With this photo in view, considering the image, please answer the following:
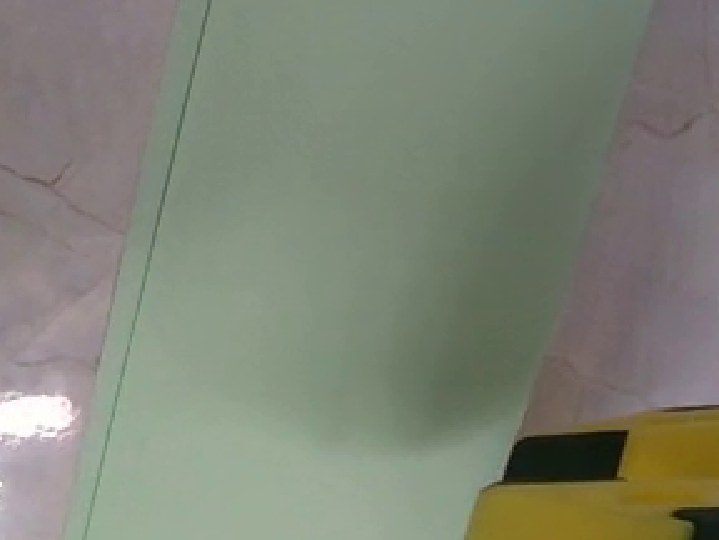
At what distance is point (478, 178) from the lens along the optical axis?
171 millimetres

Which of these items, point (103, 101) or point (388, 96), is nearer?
point (103, 101)

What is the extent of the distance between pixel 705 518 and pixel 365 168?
67mm

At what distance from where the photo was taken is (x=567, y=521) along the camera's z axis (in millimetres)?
136

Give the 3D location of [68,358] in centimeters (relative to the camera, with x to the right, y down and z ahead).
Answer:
(-3.7, 1.1, 12.1)

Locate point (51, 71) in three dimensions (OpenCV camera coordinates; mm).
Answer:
(-35, -22, 108)

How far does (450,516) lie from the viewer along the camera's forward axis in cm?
19.7

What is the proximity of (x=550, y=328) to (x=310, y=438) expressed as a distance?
6.5cm

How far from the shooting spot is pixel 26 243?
112 millimetres

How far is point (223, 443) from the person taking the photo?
0.477 ft

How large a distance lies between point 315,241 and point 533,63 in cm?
5.4

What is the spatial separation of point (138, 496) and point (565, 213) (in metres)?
0.10

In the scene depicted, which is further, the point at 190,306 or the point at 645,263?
the point at 645,263

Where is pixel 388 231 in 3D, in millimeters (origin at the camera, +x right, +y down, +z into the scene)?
(4, -6, 158)

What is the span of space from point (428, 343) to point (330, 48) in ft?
0.20

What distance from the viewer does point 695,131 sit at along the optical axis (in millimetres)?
221

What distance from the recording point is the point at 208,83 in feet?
0.41

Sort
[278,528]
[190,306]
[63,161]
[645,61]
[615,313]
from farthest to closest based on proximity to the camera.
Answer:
[615,313], [645,61], [278,528], [190,306], [63,161]

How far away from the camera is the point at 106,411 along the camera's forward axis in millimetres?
128

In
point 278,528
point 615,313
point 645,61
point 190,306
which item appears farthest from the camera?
point 615,313

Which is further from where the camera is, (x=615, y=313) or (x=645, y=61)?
(x=615, y=313)

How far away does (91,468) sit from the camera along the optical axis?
0.13 metres

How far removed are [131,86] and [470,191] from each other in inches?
2.83
